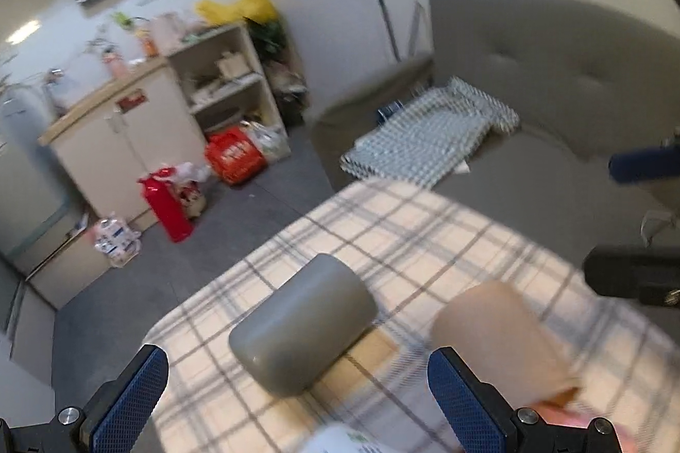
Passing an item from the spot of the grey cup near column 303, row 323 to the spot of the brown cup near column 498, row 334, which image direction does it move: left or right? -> right
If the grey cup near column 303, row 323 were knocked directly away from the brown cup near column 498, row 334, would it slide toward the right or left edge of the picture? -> left
